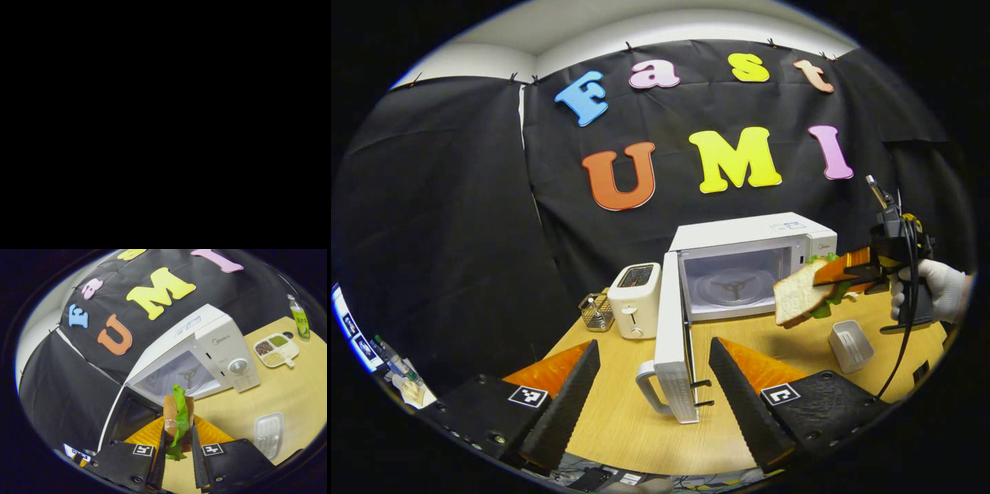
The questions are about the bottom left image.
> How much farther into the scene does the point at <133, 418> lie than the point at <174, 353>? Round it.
9 centimetres
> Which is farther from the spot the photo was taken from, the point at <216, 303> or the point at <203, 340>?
the point at <216, 303>
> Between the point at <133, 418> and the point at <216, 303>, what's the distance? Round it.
72 centimetres
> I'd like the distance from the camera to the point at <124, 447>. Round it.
6 centimetres
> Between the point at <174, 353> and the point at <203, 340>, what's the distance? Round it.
9 centimetres
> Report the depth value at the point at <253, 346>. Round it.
33 centimetres
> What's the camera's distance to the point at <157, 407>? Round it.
43 centimetres
